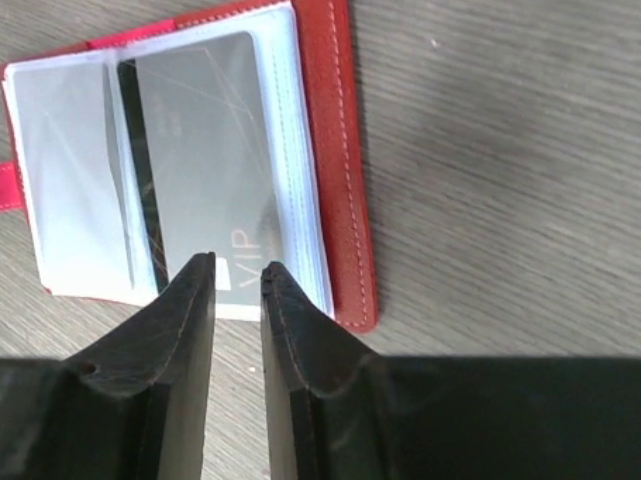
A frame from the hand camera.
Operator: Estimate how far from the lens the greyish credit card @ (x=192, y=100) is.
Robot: 0.170 metres.
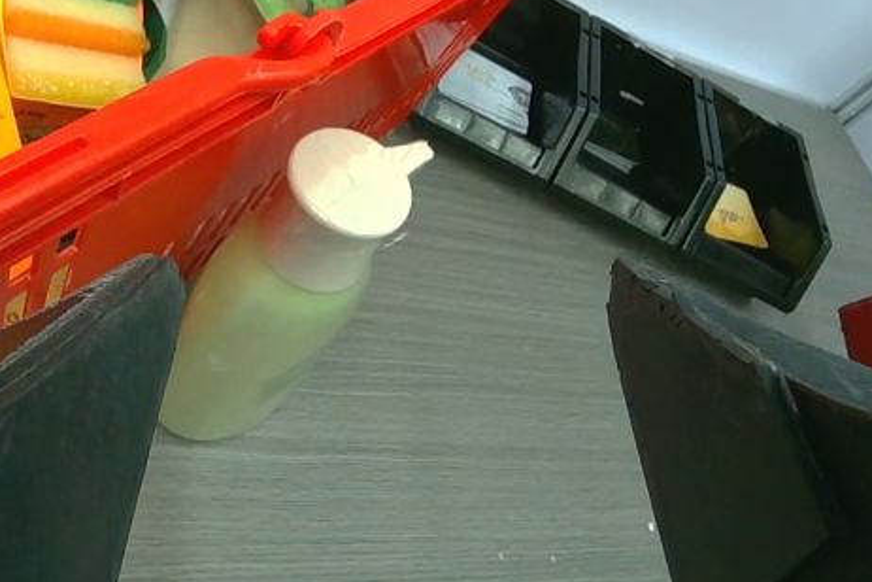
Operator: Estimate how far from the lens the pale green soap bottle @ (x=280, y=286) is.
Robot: 0.276 metres.
